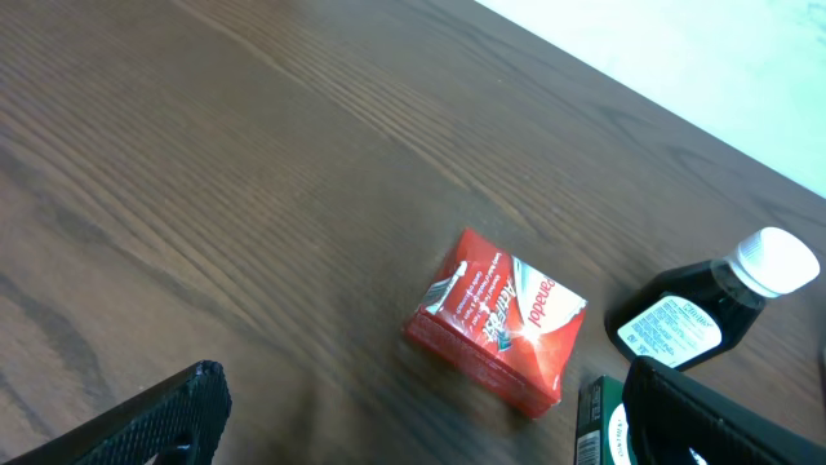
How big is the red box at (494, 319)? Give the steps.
Actual size: about 8.1 cm
Edges: (434, 282), (566, 363)
Apparent size = sqrt((566 - 434)^2 + (363 - 282)^2) = 155 px
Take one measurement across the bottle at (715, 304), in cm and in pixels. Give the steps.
Actual size: about 4.8 cm
Edges: (697, 263), (734, 345)
Apparent size = sqrt((734 - 697)^2 + (345 - 263)^2) = 90 px
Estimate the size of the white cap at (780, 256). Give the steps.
Actual size: about 3.3 cm
Edges: (750, 287), (798, 239)
Apparent size = sqrt((798 - 750)^2 + (287 - 239)^2) = 68 px
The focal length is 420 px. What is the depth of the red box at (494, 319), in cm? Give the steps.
Depth = focal length * actual size / apparent size = 420 * 8.1 / 155 = 21.9 cm
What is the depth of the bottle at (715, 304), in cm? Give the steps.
Depth = focal length * actual size / apparent size = 420 * 4.8 / 90 = 22.4 cm
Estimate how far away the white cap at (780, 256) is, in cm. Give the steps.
Depth = focal length * actual size / apparent size = 420 * 3.3 / 68 = 20.4 cm
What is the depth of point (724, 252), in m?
0.375
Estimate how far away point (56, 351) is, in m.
0.182
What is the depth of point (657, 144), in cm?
46.6
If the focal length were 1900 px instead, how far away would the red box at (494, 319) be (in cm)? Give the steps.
Depth = focal length * actual size / apparent size = 1900 * 8.1 / 155 = 99.3 cm
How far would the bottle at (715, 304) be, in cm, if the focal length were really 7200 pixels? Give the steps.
Depth = focal length * actual size / apparent size = 7200 * 4.8 / 90 = 384.0 cm
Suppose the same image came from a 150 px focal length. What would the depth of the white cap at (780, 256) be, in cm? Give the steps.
Depth = focal length * actual size / apparent size = 150 * 3.3 / 68 = 7.3 cm
